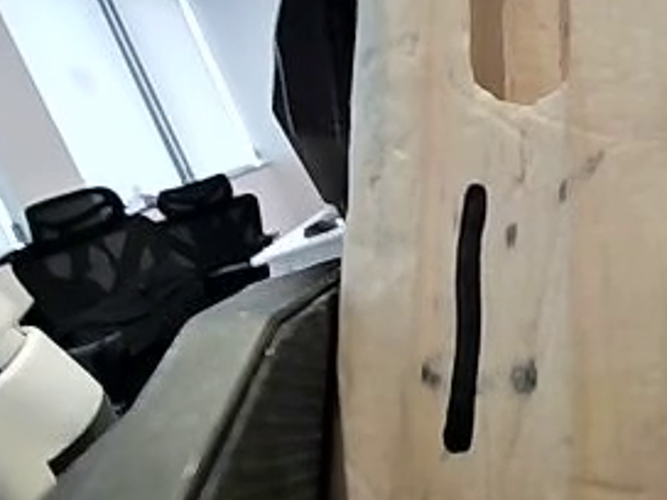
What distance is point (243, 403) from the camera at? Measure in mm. 69
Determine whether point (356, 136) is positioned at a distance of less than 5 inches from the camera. yes
